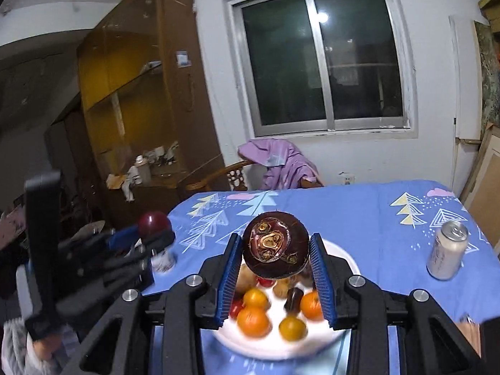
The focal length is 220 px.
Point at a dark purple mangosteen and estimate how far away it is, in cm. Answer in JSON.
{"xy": [275, 244], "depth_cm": 11.4}
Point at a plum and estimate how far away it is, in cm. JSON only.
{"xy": [154, 222], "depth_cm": 19.8}
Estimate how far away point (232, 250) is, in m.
0.104
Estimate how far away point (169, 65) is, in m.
1.037
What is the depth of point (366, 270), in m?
0.352
